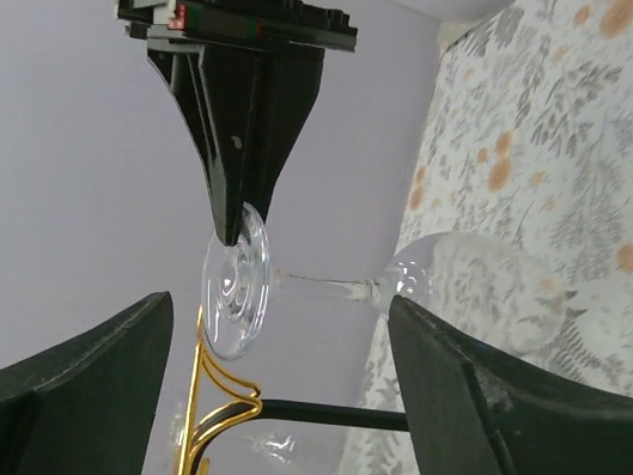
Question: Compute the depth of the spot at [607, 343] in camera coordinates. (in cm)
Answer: 35.9 cm

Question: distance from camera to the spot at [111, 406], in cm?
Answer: 9.5 cm

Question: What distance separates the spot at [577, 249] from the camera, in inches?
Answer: 16.2 in

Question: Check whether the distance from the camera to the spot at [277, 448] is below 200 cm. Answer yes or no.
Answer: yes

